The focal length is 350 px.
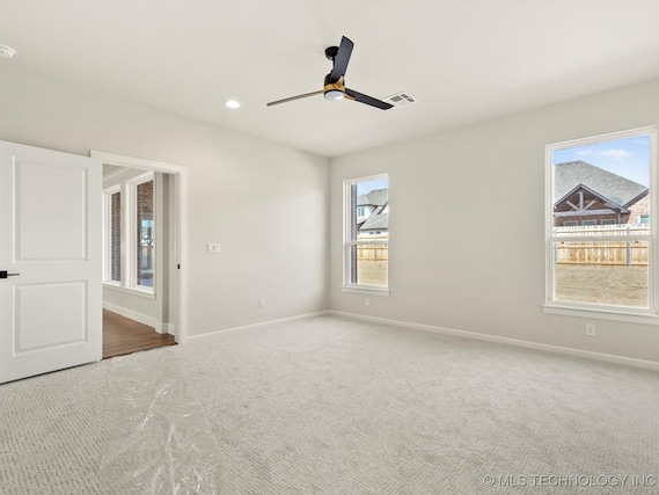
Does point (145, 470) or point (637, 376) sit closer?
point (145, 470)

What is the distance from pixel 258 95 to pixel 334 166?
2.68 metres

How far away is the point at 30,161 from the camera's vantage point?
3091mm

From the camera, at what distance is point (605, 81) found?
347 centimetres

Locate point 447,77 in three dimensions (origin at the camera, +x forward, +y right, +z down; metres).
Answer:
(3.35, 1.11, -1.61)

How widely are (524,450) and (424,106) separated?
3.40 metres

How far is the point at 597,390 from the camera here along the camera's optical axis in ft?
9.58

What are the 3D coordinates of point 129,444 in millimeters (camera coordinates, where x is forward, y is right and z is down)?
(2072, -1195, 1173)

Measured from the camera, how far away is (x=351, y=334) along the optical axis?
4.76m

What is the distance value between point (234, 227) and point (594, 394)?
423cm

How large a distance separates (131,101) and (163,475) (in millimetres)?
3679

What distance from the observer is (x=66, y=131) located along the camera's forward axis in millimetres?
3409

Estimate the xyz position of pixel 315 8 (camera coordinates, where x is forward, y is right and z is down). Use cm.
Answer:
(238, -10, -161)

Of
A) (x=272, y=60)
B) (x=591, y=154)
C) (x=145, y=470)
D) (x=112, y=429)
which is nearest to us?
(x=145, y=470)

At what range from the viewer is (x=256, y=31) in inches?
104

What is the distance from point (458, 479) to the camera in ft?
5.90

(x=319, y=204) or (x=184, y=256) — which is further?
(x=319, y=204)

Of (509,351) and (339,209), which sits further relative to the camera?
(339,209)

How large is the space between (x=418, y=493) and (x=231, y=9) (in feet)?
10.1

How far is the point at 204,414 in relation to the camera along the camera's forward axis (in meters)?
2.45

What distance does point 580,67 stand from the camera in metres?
3.19

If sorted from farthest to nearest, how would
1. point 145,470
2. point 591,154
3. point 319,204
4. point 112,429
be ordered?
point 319,204
point 591,154
point 112,429
point 145,470

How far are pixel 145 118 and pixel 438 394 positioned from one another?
13.5 feet
